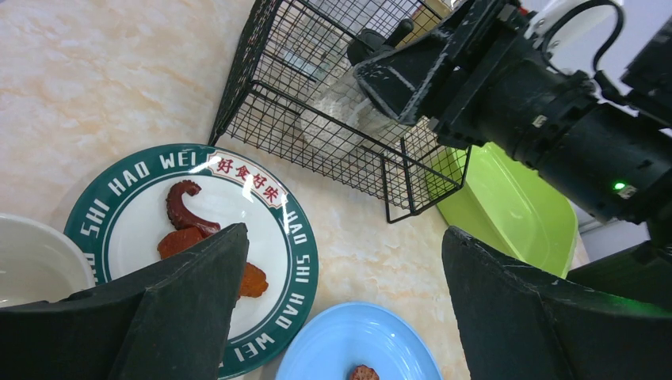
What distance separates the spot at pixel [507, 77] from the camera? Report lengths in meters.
0.218

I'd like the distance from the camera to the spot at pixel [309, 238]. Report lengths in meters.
0.344

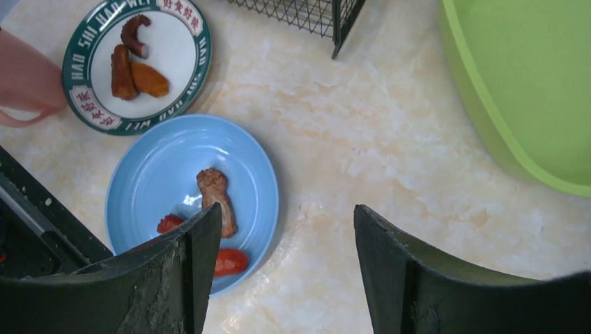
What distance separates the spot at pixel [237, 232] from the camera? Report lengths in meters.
0.331

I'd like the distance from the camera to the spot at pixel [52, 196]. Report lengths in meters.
0.384

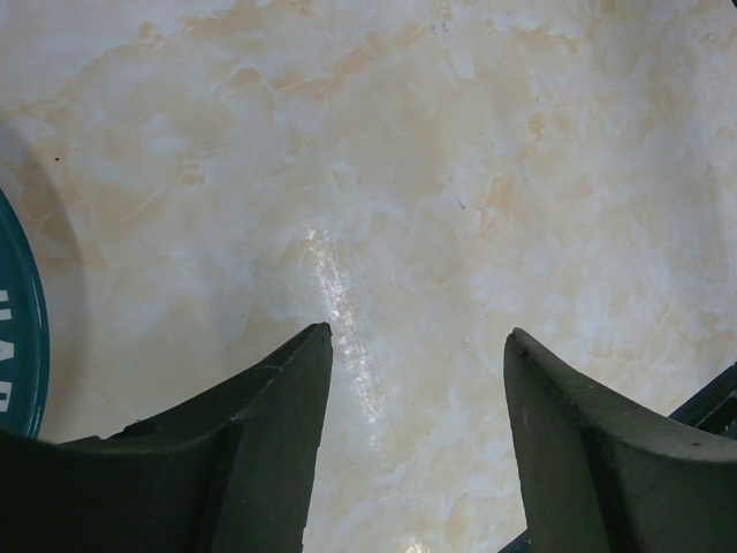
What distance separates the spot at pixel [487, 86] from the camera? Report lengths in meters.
0.255

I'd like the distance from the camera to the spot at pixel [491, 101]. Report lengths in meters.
0.256

